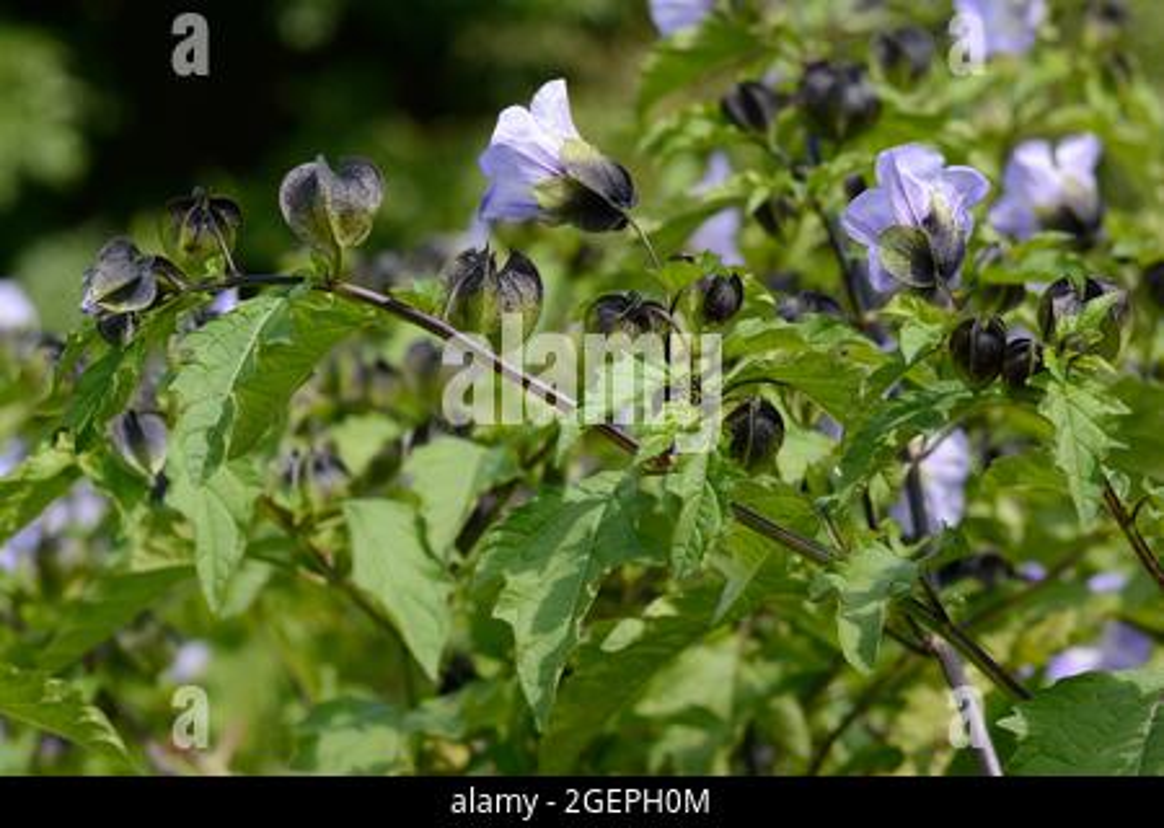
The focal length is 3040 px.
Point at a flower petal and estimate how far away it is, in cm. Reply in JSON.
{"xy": [523, 141], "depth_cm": 72.3}
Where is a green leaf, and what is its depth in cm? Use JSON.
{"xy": [557, 573], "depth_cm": 67.0}
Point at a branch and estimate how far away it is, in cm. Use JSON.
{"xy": [632, 448], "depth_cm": 68.2}
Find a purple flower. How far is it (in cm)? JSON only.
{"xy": [552, 169], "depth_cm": 72.5}
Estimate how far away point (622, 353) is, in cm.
67.7
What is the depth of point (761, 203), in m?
0.837
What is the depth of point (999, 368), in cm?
66.6
